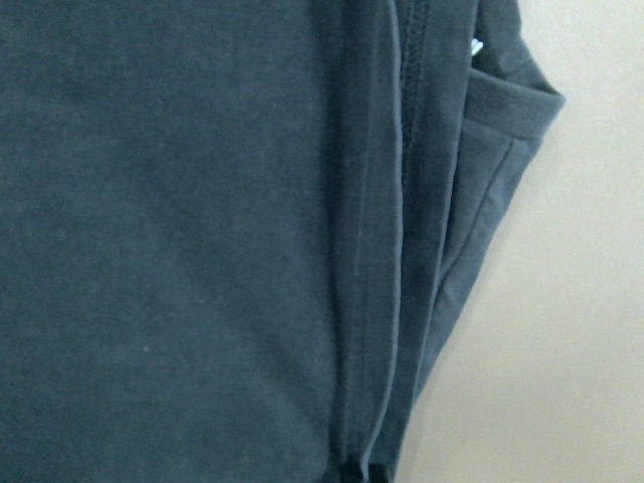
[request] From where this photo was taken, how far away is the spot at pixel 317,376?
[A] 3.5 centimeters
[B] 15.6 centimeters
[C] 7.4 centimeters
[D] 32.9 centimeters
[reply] B
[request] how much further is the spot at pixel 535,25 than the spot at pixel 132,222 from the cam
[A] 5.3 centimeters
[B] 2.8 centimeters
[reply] B
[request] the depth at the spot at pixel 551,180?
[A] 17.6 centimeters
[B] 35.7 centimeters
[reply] A
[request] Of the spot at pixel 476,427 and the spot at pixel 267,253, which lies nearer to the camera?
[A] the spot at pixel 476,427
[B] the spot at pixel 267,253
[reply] B
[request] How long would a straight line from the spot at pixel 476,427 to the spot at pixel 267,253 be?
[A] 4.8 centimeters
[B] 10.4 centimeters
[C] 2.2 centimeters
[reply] B
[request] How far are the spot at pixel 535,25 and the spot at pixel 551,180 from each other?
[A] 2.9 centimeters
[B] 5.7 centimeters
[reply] B
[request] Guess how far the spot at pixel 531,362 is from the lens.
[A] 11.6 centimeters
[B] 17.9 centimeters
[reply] B
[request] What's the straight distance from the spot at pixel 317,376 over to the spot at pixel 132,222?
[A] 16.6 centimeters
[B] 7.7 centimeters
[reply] B
